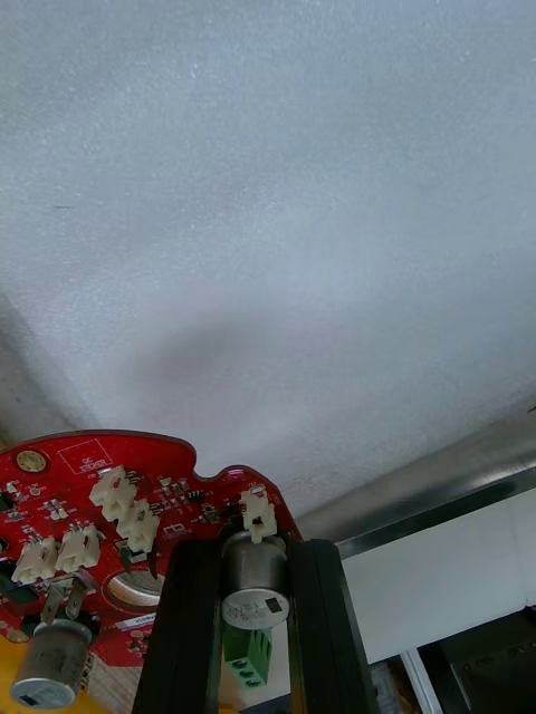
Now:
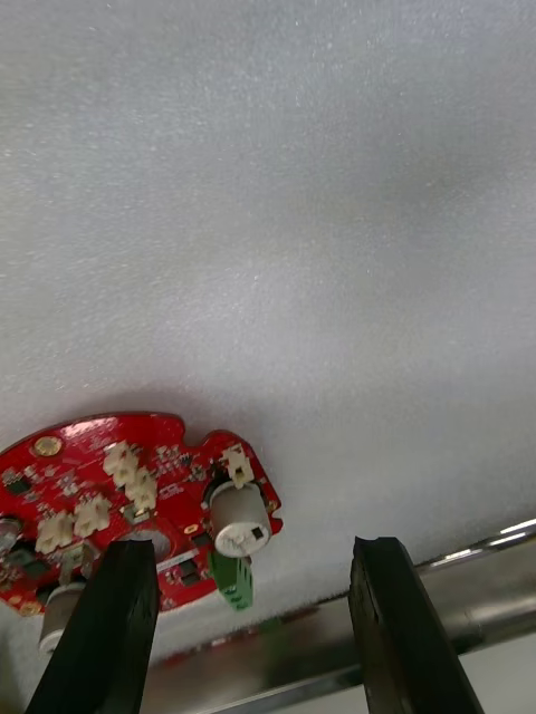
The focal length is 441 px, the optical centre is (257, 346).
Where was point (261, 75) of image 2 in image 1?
out of view
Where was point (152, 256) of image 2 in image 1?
[241, 164]
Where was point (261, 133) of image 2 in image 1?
[324, 49]
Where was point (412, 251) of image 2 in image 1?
[454, 140]
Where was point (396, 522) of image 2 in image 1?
[453, 391]
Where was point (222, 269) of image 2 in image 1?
[298, 171]
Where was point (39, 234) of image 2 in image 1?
[153, 155]
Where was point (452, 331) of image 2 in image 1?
[492, 210]
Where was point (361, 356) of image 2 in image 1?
[415, 239]
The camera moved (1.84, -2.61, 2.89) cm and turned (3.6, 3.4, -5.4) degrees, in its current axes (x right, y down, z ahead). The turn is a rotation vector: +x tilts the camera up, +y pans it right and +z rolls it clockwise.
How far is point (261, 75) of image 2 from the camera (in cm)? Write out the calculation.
In image 1: out of view, so can't triangulate
Estimated depth ≈ 9.9 cm
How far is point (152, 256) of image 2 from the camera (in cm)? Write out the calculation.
In image 1: (241, 164)
Lens distortion: small
Corrected for the turn = (241, 164) rotated by (-3.6, -3.4, 5.4) degrees = (231, 193)
Parallax in x = 231 - 152 = 79 px
Pixels from centre = 231 - 257 = -26 px
Depth = (focal length × move right - pixels from centre × move ahead) / parallax = (441 × 1.84 - (-26) × 2.89) / 79 = (811.44 - (-75.14)) / 79 = 886.58 / 79 = 11.2 cm
